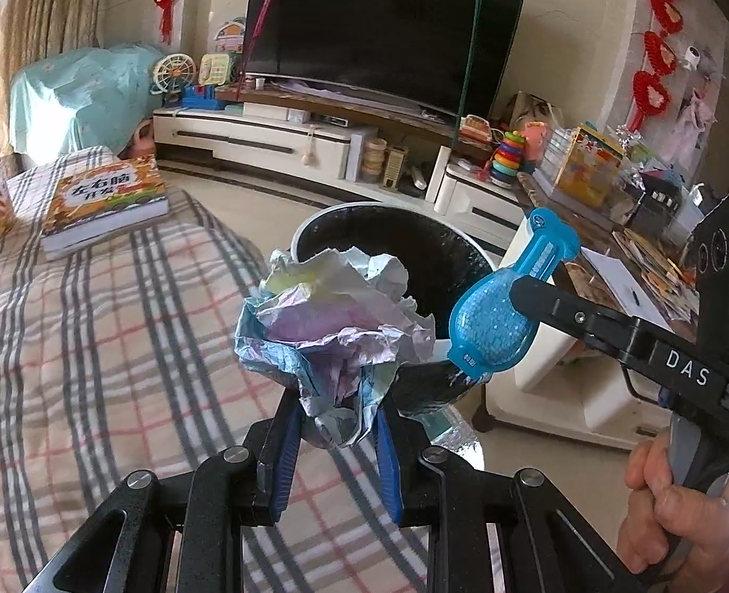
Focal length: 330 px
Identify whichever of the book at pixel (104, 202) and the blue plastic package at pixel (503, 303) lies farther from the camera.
book

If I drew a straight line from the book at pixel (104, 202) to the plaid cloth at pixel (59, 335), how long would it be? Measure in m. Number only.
0.183

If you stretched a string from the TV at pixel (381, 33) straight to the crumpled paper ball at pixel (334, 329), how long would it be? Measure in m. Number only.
1.468

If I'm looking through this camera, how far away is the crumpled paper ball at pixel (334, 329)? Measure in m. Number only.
0.104

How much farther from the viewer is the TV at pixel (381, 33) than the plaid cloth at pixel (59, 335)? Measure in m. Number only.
0.875

